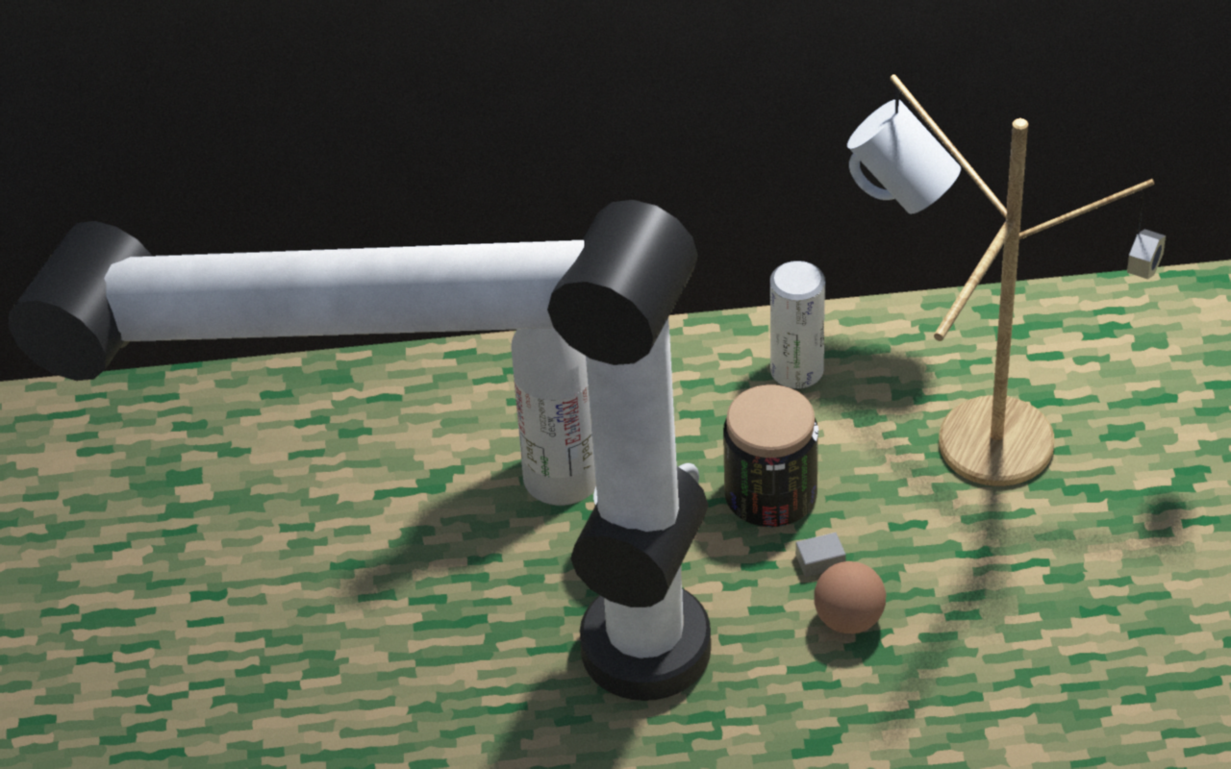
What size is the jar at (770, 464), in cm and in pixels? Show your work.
Physical size ~ 13.6 cm
Edges: (770, 384), (770, 526)
Apparent size = 526 - 384 = 142 px
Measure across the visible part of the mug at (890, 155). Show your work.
Physical size ~ 10.0 cm
Edges: (862, 124), (933, 202)
Apparent size = sqrt((933 - 862)**2 + (202 - 124)**2) = 105 px
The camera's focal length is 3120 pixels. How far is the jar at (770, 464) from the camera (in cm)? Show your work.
Depth = focal length * physical size / apparent size = 3120 * 13.6 / 142 = 298.8 cm
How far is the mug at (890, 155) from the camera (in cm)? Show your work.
Depth = focal length * physical size / apparent size = 3120 * 10.0 / 105 = 297.1 cm
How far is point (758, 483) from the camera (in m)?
2.94
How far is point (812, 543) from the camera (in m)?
2.94
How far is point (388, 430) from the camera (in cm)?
309.1
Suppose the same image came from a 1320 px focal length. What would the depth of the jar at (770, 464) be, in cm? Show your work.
Depth = focal length * physical size / apparent size = 1320 * 13.6 / 142 = 126.4 cm
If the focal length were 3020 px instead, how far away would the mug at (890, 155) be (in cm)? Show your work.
Depth = focal length * physical size / apparent size = 3020 * 10.0 / 105 = 287.6 cm
